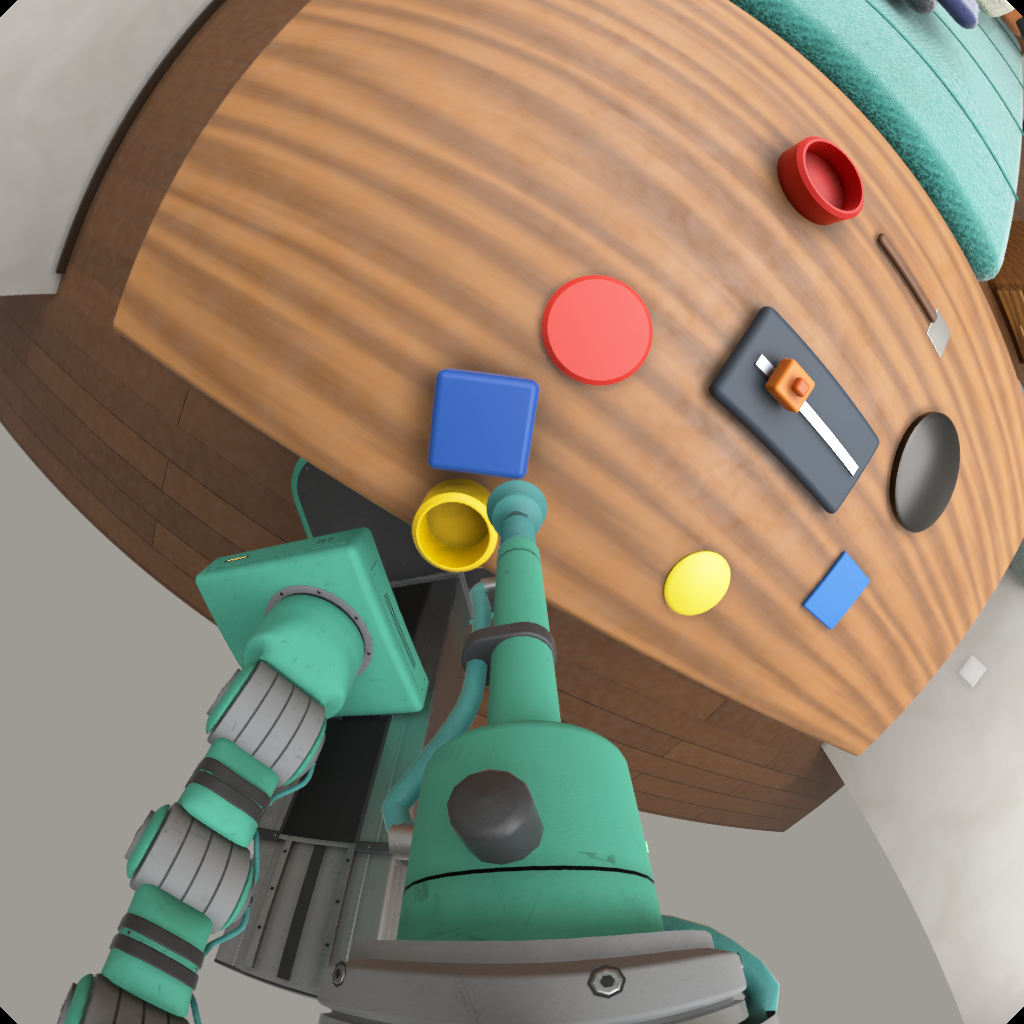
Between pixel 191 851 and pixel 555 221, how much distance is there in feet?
2.111

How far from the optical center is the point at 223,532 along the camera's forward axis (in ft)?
4.224

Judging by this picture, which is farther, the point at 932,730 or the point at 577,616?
the point at 932,730

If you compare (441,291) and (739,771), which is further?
(739,771)

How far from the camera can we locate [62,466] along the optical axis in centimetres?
117.5

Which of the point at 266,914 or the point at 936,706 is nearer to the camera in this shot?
the point at 266,914

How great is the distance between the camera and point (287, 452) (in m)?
1.194

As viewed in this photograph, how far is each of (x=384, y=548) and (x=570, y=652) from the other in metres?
0.791

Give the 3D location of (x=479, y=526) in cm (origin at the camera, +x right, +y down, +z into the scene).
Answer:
(-3.3, 1.5, 43.1)

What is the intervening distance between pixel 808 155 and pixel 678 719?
1894 mm

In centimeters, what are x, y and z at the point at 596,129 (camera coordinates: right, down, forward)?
(8.2, -37.3, 29.5)

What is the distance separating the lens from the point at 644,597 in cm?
47.2

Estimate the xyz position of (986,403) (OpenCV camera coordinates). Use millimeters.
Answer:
(778, -178, 373)

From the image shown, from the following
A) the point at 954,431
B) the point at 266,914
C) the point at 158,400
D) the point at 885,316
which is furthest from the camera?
the point at 158,400

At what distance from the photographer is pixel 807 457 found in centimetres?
39.1

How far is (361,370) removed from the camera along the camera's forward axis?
1.254 ft

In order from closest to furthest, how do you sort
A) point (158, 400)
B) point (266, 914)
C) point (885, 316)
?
1. point (266, 914)
2. point (885, 316)
3. point (158, 400)

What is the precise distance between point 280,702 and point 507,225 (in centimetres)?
52.3

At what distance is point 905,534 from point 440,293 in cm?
70.2

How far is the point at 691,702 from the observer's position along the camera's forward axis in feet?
5.156

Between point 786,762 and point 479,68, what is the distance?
2924 millimetres

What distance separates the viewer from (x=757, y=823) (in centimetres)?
209.4

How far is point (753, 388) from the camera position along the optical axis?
1.203 ft
